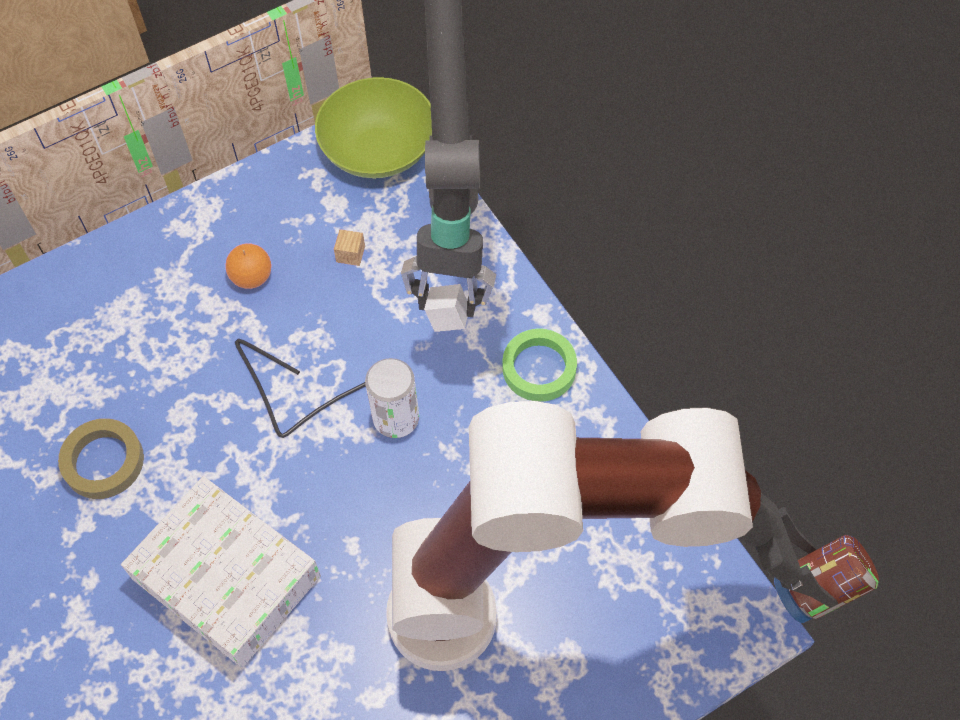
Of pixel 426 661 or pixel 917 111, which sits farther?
pixel 917 111

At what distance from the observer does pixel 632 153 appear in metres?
3.083

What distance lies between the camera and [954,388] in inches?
109.10

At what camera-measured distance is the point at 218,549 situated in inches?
65.61

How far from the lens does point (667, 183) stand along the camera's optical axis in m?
3.040

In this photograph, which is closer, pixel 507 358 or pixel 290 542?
pixel 290 542

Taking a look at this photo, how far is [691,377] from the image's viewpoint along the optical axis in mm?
2794

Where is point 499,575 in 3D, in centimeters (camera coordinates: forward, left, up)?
(170.8, -2.6, -28.7)

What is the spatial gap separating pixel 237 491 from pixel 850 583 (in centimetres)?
81.7

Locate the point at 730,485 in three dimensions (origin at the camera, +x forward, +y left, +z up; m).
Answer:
(1.340, -0.262, -0.131)

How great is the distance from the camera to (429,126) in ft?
6.616

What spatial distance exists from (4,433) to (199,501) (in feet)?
1.102

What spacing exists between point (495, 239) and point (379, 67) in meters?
1.402

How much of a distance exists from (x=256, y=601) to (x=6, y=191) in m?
0.813

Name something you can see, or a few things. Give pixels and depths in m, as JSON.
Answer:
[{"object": "jar", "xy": [834, 575], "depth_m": 1.550}, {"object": "bowl", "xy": [374, 127], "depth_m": 2.062}]

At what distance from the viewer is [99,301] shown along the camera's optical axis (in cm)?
192.0

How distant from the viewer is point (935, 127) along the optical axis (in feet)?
10.191

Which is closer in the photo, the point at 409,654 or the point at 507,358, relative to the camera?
the point at 409,654
